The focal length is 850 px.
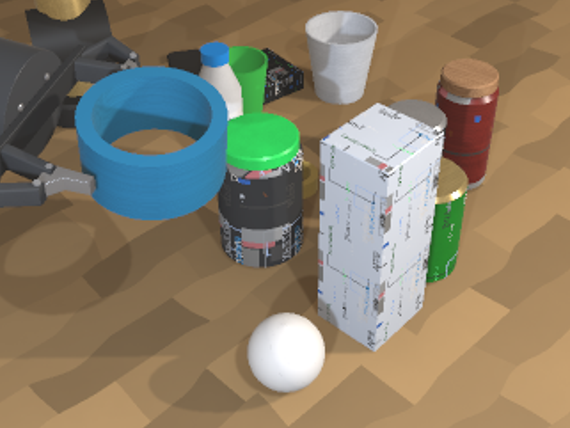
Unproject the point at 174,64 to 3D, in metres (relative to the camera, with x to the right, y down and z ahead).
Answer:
(-0.152, -0.206, 1.157)

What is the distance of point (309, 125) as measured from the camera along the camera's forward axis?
1.055 meters

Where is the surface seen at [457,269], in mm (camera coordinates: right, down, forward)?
(173, 55, 856)

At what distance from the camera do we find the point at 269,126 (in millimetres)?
809

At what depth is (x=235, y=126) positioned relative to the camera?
31.86 inches

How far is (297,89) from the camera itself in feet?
3.654

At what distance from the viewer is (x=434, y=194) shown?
72.2 centimetres

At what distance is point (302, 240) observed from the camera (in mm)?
879

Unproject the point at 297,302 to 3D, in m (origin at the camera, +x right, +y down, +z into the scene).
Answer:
(0.012, 0.086, 0.823)

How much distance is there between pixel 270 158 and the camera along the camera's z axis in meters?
0.772

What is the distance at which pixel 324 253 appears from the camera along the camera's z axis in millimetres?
753

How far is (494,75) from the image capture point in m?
0.875

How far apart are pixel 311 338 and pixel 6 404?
271mm
